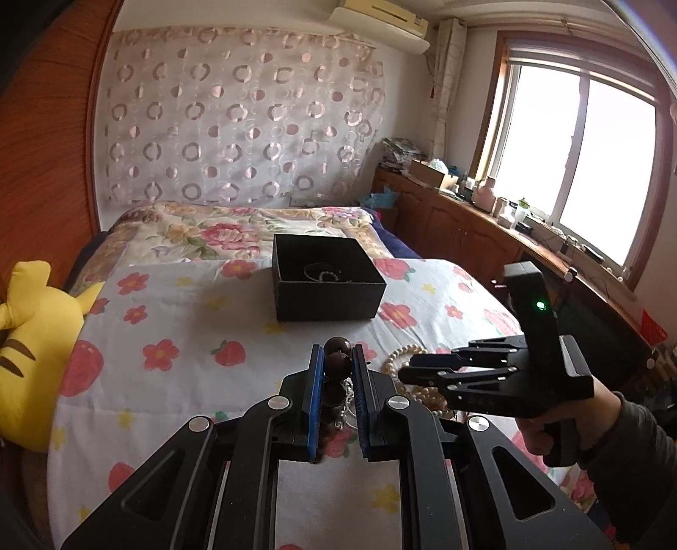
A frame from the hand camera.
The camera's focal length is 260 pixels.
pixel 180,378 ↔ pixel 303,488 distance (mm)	152
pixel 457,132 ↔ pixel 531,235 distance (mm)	1106
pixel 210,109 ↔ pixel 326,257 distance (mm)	1840
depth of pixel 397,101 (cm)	186.7
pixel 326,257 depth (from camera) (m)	0.403
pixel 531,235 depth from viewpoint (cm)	134.2
